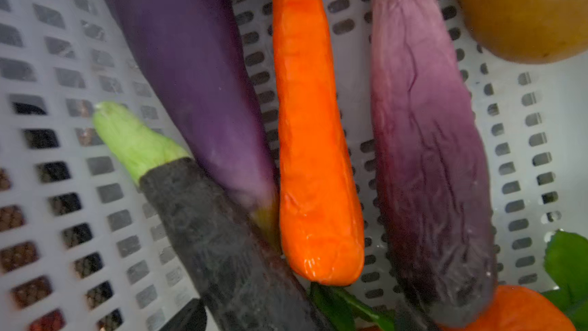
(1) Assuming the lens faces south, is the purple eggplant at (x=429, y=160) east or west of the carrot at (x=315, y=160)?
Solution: West.
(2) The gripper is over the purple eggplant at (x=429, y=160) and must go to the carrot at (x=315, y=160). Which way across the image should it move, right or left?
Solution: Left.
